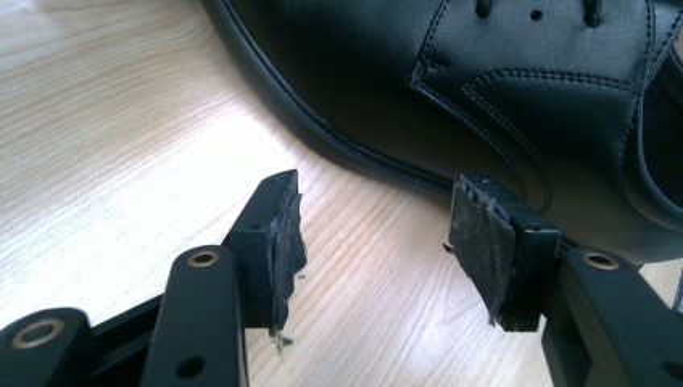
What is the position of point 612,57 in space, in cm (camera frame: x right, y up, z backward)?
(8.7, 4.4, -11.2)

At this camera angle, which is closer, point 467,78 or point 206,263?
point 206,263

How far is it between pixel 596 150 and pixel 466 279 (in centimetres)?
8.8

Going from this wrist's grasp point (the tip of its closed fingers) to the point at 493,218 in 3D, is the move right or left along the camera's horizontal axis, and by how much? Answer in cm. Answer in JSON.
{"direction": "right", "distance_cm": 2.6}

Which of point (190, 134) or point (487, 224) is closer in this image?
point (487, 224)

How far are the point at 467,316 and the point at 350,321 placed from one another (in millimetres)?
63

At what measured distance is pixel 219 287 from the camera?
0.208 ft

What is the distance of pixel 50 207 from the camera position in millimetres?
127

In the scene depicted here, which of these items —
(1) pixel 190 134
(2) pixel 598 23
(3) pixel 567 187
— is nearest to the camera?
(2) pixel 598 23

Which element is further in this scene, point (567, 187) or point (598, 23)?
point (567, 187)

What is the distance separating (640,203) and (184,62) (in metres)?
0.194

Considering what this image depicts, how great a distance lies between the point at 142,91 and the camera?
152 millimetres

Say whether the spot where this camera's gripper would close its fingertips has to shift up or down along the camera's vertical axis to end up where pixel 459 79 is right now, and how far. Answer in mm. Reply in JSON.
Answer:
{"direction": "up", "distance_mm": 44}

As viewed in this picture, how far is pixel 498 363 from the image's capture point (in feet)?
0.563

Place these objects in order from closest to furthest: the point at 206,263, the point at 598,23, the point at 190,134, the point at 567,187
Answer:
the point at 206,263, the point at 598,23, the point at 567,187, the point at 190,134

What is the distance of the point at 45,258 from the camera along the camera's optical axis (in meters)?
0.122

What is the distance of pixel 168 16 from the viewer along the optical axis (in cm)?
16.6

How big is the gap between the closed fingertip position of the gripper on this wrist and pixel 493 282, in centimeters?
4.3

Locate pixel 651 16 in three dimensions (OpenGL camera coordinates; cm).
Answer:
(9.7, 5.5, -10.9)

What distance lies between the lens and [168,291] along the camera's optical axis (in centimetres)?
6.2

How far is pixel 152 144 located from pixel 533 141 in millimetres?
151

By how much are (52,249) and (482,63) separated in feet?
0.549

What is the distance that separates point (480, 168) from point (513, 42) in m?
0.048

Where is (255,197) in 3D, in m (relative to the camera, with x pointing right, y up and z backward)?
(-0.022, -0.001, -0.090)

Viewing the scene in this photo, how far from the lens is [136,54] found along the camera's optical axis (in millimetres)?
155

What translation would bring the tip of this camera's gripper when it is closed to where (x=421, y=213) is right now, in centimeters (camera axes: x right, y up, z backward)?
(3.1, -0.8, -7.1)

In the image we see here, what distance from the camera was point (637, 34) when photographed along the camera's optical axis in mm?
110
